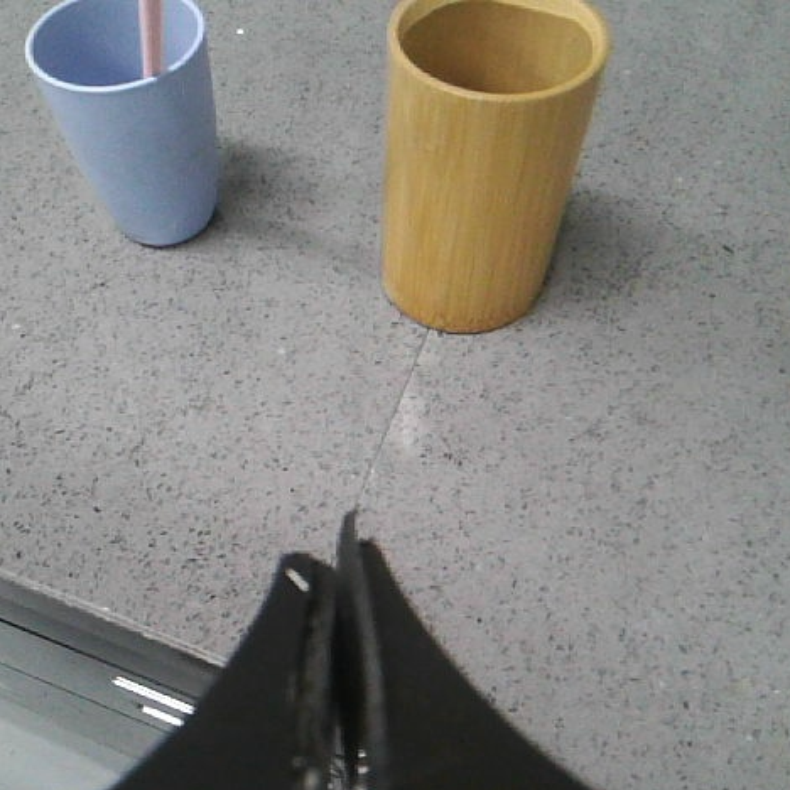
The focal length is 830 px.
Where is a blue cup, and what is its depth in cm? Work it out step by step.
Location: (127, 117)
Edges: (60, 129), (214, 114)
Apparent span = sqrt((214 - 60)**2 + (129 - 114)**2) = 155 px
True span ~ 7.0 cm
Depth = focal length * true span / apparent span = 830 * 7.0 / 155 = 37.5 cm
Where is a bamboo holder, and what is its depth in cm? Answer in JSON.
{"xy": [492, 159], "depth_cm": 30.9}
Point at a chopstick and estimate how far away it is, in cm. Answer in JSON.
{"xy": [149, 32], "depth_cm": 34.3}
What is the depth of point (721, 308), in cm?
39.6
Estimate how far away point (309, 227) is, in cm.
44.2
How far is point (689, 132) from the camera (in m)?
0.469
